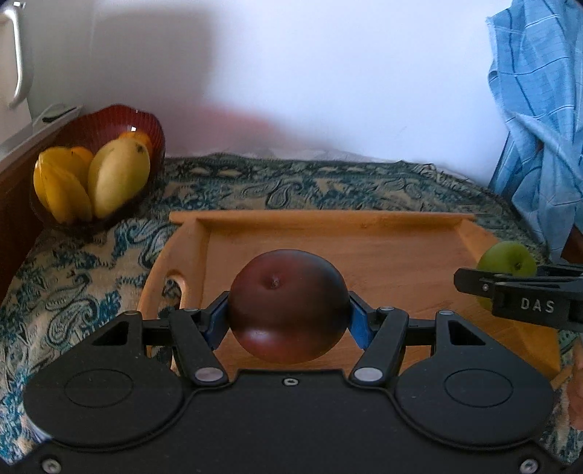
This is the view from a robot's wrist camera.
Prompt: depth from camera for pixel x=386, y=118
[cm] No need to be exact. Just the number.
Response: 51

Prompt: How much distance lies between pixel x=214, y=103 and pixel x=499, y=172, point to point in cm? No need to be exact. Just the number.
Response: 69

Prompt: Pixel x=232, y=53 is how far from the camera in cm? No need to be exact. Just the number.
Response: 41

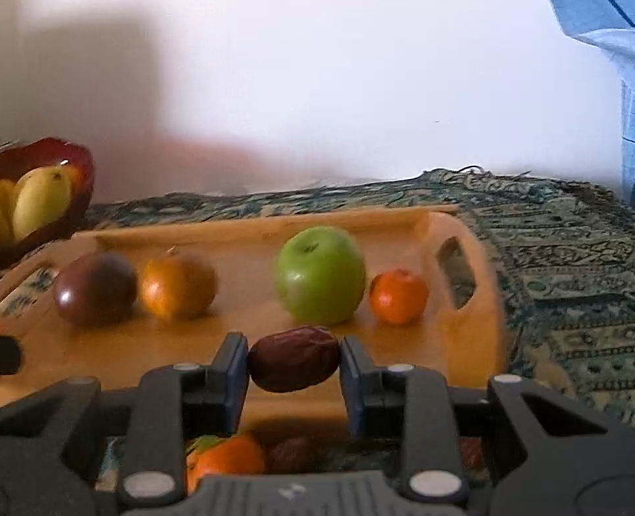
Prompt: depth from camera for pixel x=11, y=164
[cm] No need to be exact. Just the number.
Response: 60

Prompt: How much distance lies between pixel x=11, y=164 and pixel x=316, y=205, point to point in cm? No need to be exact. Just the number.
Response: 45

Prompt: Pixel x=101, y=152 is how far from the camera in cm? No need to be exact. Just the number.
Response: 74

